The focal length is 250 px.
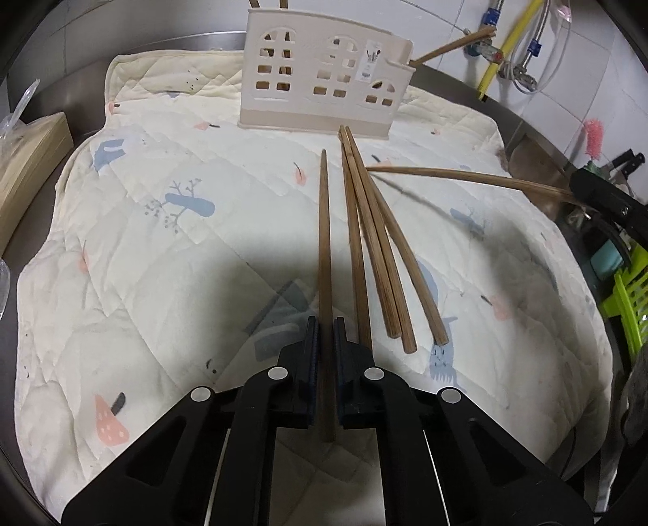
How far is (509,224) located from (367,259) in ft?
0.724

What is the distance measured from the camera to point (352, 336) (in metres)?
0.129

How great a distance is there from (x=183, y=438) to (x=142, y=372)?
0.070 metres

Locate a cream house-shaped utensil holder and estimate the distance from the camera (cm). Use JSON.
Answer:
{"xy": [324, 73], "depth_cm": 20.3}

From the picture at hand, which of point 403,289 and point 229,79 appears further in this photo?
point 229,79

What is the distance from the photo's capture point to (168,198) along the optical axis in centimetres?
15.8

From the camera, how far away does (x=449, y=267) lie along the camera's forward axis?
0.580 feet

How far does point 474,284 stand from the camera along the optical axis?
172 mm

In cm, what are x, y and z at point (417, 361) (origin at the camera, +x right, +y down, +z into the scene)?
(5.2, 5.7, 12.7)

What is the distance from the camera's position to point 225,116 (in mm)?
248

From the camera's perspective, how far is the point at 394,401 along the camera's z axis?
0.211ft

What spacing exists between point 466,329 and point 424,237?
0.264 feet

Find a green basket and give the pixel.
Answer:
[627,300]

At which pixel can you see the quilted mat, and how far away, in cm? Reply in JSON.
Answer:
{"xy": [162, 242], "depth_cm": 13.6}

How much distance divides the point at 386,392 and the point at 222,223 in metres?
0.141

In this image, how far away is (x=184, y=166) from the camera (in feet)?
0.600

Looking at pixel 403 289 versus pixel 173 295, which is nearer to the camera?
pixel 173 295

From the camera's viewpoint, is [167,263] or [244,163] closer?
[167,263]

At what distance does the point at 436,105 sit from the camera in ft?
1.171

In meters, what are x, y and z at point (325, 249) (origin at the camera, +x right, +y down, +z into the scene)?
(-0.001, -0.008, 0.162)
